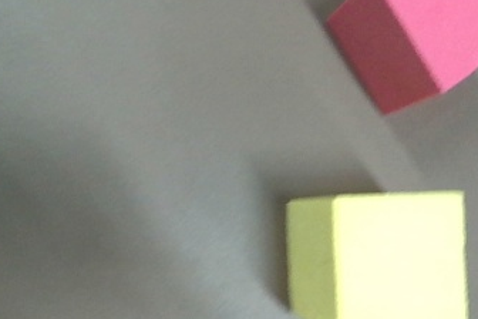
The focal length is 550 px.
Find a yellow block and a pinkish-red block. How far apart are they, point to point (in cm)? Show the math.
Yellow block: pixel (377, 272), depth ≈ 22.4 cm
Pinkish-red block: pixel (447, 4), depth ≈ 23.7 cm
Offset across the image ≈ 11.9 cm
Depth offset = 23.7 - 22.4 = 1.3 cm
Total distance = √(offset across the image² + depth offset²) = √(11.9² + 1.3²) = 12.0 cm
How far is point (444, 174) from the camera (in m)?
0.30
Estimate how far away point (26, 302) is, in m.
0.26
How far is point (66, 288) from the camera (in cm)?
26.0
